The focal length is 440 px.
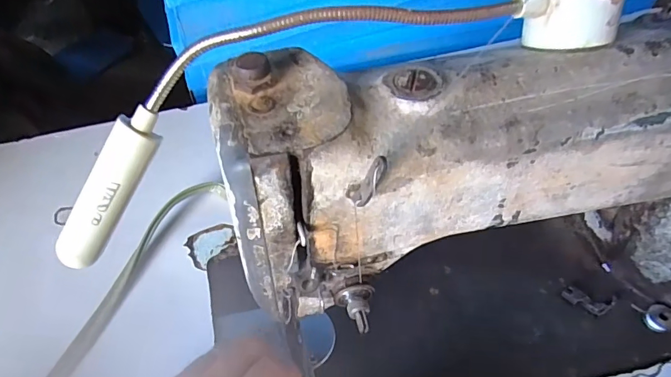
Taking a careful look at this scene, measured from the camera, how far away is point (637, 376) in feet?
1.140

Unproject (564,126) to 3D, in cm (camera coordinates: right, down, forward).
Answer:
(9.6, -2.5, 20.5)

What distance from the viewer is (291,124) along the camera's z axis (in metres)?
0.178

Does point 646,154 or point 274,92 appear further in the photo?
point 646,154

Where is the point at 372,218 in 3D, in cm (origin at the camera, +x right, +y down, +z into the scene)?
(1.6, 1.5, 20.9)

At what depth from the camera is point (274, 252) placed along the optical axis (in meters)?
0.209

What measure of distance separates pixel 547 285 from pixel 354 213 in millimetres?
274

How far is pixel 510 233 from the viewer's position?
426 millimetres

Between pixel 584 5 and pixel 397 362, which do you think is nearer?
pixel 584 5

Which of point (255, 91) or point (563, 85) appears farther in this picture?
point (563, 85)

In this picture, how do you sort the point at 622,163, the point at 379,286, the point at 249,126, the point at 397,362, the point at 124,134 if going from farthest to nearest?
the point at 379,286 > the point at 397,362 > the point at 622,163 > the point at 124,134 > the point at 249,126

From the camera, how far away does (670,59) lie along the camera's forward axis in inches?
8.82

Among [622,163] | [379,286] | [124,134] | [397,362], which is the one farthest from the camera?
[379,286]

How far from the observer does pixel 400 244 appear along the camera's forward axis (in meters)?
0.233

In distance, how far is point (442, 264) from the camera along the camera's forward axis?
1.352ft

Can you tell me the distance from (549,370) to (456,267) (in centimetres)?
10.5

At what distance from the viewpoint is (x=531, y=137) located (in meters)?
0.202

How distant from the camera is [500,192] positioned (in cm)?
22.0

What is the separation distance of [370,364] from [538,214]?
0.186m

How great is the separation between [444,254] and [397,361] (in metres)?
0.111

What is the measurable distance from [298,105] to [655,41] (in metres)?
0.169

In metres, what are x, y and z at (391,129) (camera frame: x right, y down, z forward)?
(0.022, -0.024, 0.191)

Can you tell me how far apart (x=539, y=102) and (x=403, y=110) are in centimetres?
6.0
